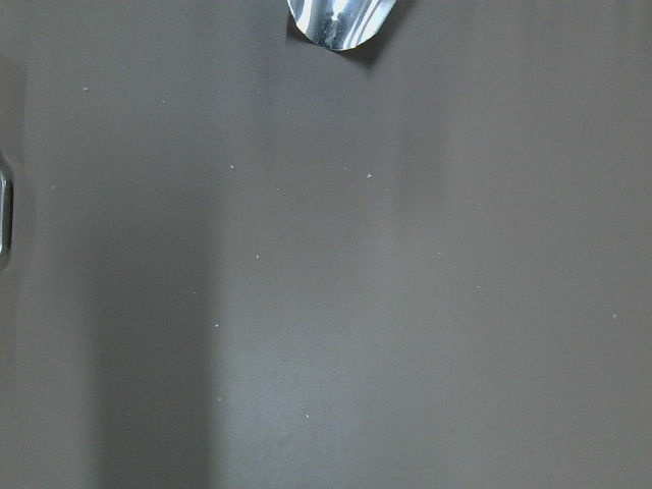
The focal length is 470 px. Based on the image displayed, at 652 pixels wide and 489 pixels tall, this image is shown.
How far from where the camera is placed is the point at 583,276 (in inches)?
14.54

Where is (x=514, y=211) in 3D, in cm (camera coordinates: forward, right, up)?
(36.4, 14.5, 2.4)

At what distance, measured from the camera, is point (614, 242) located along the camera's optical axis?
14.58 inches

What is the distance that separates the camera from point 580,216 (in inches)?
14.48

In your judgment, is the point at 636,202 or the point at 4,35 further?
the point at 636,202

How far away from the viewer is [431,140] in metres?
0.358

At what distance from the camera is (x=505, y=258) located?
365 mm

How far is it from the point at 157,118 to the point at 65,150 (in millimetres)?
69

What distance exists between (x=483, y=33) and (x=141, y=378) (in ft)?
1.199

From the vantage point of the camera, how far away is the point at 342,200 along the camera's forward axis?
1.164ft

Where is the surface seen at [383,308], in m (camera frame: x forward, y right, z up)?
(0.359, 0.043, -0.050)

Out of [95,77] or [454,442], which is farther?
[454,442]

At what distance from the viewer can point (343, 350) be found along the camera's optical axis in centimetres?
35.8

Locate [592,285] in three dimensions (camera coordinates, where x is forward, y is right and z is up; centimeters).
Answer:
(37.0, 20.9, -3.4)

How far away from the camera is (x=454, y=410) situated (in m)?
0.366

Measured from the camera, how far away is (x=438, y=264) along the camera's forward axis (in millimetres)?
361

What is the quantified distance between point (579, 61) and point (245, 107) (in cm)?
25.9

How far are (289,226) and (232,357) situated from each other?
4.20 inches

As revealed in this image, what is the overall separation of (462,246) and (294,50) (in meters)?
0.194

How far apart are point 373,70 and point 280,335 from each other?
0.211 m
